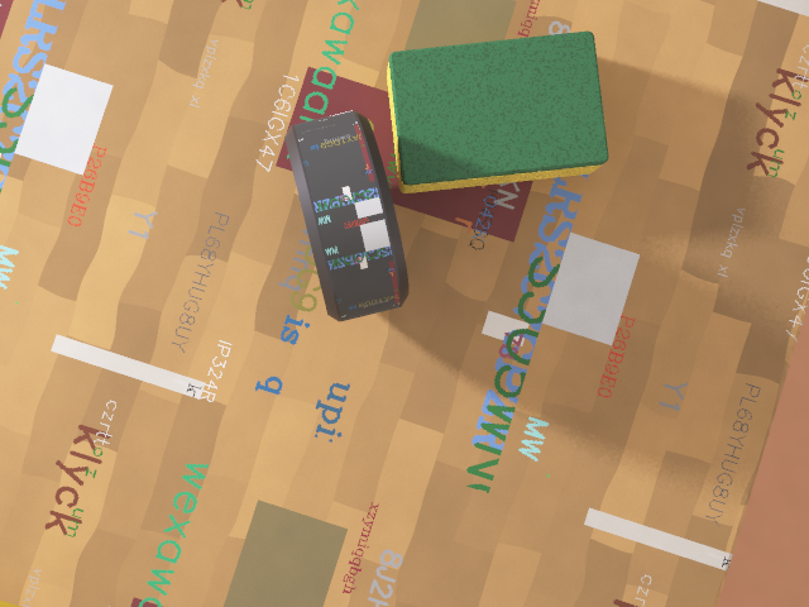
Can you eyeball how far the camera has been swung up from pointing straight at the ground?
5 degrees
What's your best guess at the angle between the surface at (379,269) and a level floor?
41 degrees
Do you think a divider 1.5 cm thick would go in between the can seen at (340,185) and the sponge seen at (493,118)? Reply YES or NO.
NO
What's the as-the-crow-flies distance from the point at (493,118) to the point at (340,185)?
9.4 cm
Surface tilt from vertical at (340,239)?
73 degrees
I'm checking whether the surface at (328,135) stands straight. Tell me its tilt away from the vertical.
46 degrees
